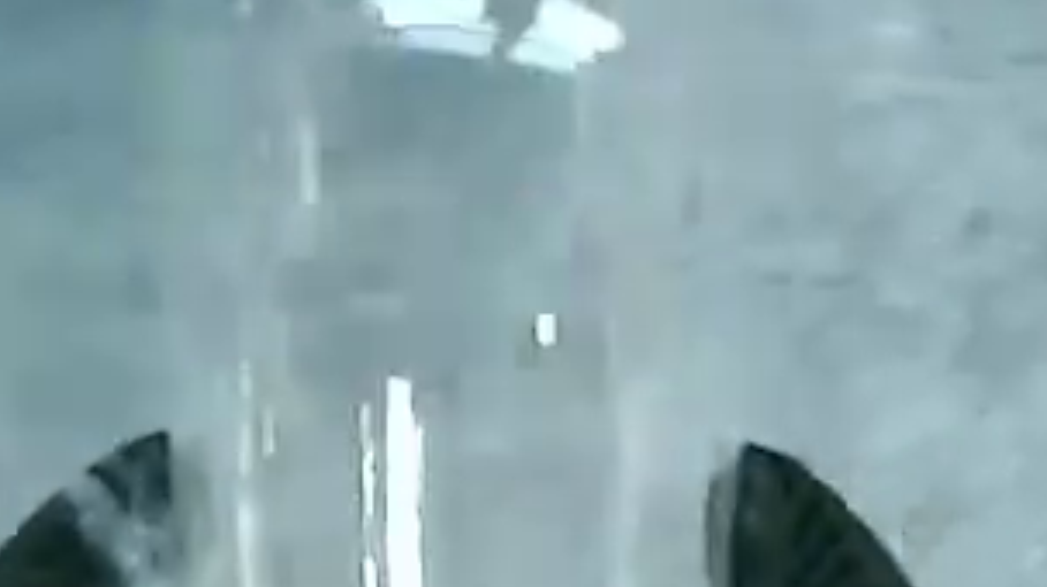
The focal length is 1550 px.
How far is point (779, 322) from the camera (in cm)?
16.3
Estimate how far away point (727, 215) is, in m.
0.160
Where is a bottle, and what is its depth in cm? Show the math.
Location: (454, 29)
Edge pixels: (168, 299), (648, 297)
Size in pixels = sqrt((648 - 168)^2 + (299 - 297)^2) = 480 px
Actual size ≈ 4.8 cm
Distance from the camera = focal length * actual size / size in pixels = 1550 * 4.8 / 480 = 15.5 cm
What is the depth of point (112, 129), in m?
0.154
